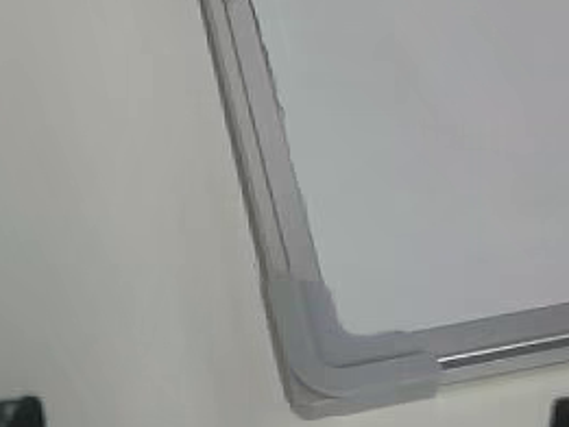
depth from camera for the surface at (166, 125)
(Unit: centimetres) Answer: 40.6 cm
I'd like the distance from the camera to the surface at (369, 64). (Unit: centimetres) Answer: 41.8 cm
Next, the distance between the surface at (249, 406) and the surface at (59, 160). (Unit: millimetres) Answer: 121 mm
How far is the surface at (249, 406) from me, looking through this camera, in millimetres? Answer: 349 mm
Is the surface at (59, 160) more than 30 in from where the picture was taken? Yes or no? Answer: no
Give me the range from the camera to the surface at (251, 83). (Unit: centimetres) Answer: 41.1 cm
